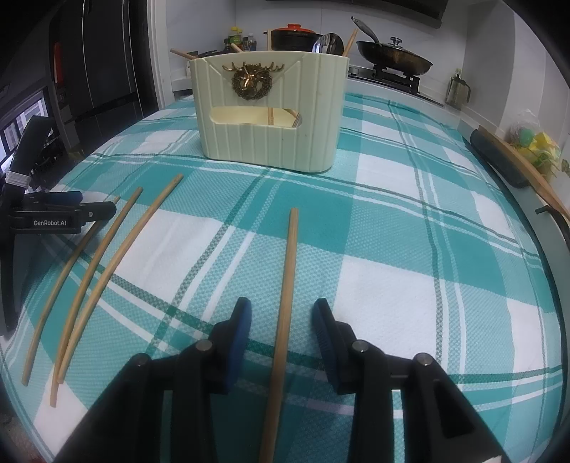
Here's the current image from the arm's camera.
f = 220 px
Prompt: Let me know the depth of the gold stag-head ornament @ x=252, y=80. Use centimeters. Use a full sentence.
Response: The z-distance from the camera to the gold stag-head ornament @ x=252, y=80 is 14.9 centimeters.

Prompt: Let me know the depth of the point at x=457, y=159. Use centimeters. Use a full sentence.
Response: The z-distance from the camera to the point at x=457, y=159 is 29.5 centimeters.

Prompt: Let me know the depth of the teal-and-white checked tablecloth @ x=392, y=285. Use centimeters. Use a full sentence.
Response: The z-distance from the camera to the teal-and-white checked tablecloth @ x=392, y=285 is 13.5 centimeters.

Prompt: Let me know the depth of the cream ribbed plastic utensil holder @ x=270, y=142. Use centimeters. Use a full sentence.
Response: The z-distance from the camera to the cream ribbed plastic utensil holder @ x=270, y=142 is 20.1 centimeters.

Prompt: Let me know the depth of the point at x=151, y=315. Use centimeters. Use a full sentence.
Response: The z-distance from the camera to the point at x=151, y=315 is 11.6 centimeters.

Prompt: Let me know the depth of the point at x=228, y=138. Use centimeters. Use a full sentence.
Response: The z-distance from the camera to the point at x=228, y=138 is 20.9 centimeters.

